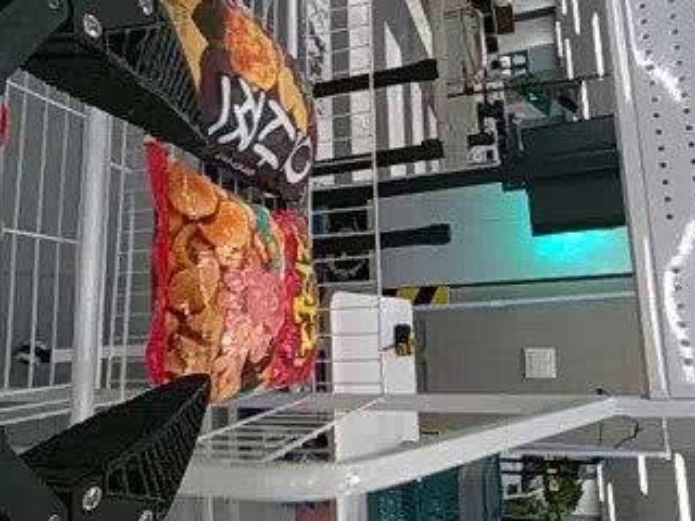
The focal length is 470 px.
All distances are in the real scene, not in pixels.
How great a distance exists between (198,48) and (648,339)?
423 mm

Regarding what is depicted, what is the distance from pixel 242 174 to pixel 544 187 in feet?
3.734

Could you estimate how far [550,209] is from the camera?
1324mm

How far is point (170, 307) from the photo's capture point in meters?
0.301

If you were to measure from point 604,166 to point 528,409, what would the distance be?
1.073 metres

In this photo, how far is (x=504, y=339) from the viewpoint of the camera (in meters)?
1.883

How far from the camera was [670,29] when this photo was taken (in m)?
0.414

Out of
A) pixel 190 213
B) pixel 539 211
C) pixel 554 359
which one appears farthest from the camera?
pixel 554 359

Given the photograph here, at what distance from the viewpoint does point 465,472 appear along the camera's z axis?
887mm

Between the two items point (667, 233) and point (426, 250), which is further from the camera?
point (426, 250)

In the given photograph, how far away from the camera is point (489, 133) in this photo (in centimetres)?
857.3

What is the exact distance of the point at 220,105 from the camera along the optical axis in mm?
325

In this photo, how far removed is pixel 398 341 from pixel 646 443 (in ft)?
3.667

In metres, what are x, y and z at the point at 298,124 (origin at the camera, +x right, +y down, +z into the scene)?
(-0.042, -0.119, 0.418)

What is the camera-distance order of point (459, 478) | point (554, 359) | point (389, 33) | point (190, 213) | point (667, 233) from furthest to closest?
point (389, 33) > point (554, 359) > point (459, 478) > point (667, 233) > point (190, 213)

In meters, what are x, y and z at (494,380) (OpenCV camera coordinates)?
(0.602, 0.495, 1.879)

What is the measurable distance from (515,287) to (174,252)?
184.6 centimetres

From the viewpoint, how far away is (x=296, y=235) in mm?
414

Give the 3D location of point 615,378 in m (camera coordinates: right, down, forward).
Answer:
(1.024, 0.453, 1.702)

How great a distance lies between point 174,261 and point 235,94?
12.6 cm

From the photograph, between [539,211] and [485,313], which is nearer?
[539,211]

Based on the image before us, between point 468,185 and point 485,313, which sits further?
point 485,313

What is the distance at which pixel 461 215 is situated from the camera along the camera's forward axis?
6.720ft
